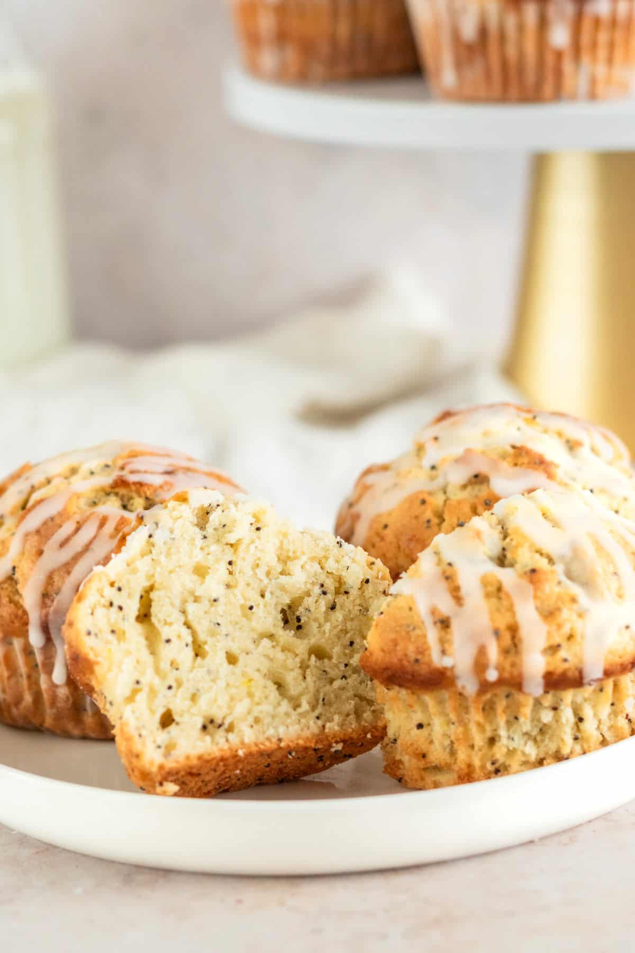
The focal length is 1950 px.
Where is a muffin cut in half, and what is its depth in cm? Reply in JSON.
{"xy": [229, 648], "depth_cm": 44.2}
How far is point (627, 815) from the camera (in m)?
0.441
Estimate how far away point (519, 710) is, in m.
0.425
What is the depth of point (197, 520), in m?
0.453
